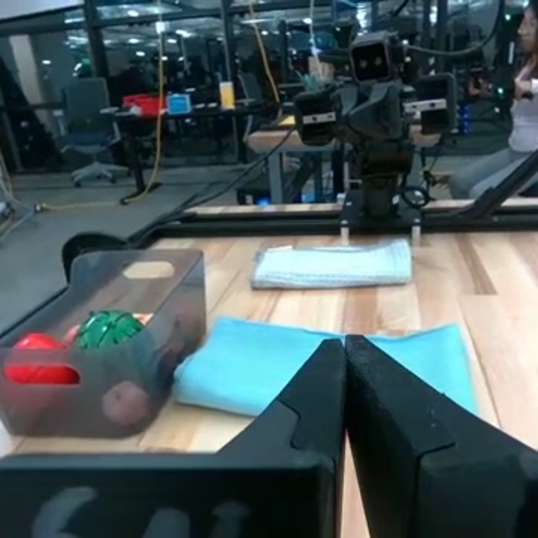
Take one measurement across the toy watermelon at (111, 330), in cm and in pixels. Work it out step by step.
Physical size ≈ 5.1 cm
Endpoints: (79, 330), (141, 330)
Apparent size = 141 - 79 = 62 px
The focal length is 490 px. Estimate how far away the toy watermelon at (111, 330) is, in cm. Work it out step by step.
Distance from the camera = focal length * physical size / apparent size = 490 * 5.1 / 62 = 40.3 cm
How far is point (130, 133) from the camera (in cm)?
432.2
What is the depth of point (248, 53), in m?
3.959
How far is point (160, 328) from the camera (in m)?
0.386
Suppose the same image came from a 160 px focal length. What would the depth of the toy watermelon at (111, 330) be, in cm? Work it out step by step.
Distance from the camera = focal length * physical size / apparent size = 160 * 5.1 / 62 = 13.2 cm
